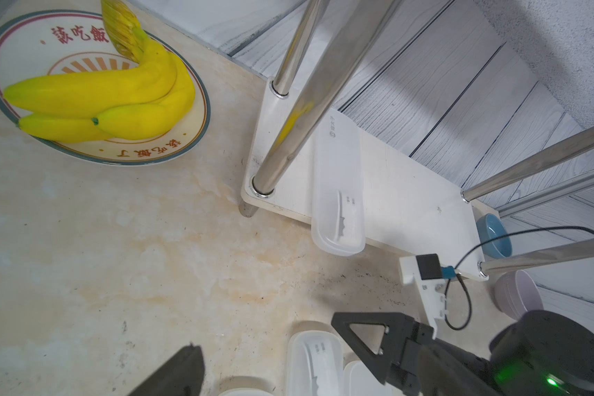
Prompt: Give me the fingertip distance to the banana at pixel (135, 122). In centimetres, please. Return JSON.
Response: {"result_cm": 26.1}

Prompt: What's the horizontal offset of the plate at pixel (49, 42) from the tool tip in this view (centimetres)? Return JSON. Positive means right.
Response: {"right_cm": -28.0}

Prompt: What forward advance puts the fingertips level with the plate at pixel (49, 42) (centimetres)? Return JSON.
Response: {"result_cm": 25.1}

Prompt: I want to point straight at the plate at pixel (49, 42). In my camera view, up or down? Return JSON.
Response: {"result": "up"}

